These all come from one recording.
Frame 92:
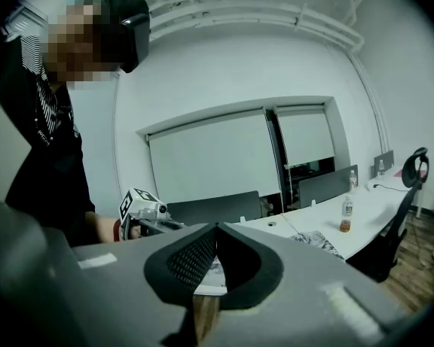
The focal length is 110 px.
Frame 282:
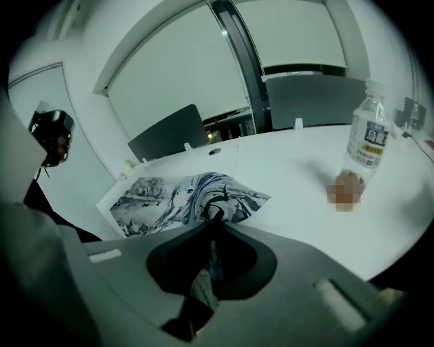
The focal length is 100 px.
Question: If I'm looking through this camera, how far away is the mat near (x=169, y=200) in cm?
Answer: That's 31.4 cm.

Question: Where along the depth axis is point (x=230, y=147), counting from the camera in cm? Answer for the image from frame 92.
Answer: The depth is 105.3 cm.

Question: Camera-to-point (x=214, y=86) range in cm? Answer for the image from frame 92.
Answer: Estimated at 88.6 cm.

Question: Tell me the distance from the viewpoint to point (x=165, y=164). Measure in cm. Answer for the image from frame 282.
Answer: 59.1 cm, roughly.

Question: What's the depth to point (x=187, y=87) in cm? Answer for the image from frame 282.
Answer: 54.9 cm or so.

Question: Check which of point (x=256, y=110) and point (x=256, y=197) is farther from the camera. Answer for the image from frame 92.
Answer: Point (x=256, y=110) is deeper.

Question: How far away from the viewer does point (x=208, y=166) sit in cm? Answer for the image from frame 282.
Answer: About 39.1 cm from the camera.

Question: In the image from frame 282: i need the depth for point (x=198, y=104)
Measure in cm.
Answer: Roughly 61.3 cm.

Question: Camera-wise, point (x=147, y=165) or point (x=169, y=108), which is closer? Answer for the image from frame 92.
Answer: Point (x=169, y=108) is nearer the lens.

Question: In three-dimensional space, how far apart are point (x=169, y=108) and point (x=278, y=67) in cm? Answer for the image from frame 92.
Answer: It comes to 117.7 cm.

